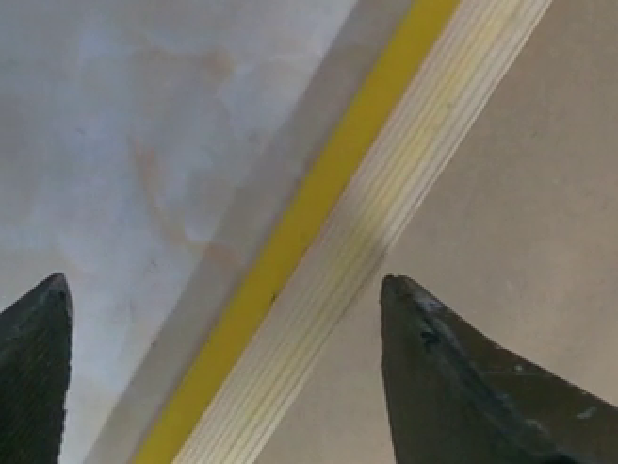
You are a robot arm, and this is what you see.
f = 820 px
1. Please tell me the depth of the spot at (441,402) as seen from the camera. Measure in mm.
109 millimeters.
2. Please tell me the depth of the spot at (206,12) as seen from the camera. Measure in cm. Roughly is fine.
15 centimeters.
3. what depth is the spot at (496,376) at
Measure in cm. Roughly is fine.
10 centimeters.
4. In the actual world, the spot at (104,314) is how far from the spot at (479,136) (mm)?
84 millimeters.
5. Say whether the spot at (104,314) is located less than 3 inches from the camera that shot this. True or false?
False.
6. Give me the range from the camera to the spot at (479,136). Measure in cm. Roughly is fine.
17 centimeters.
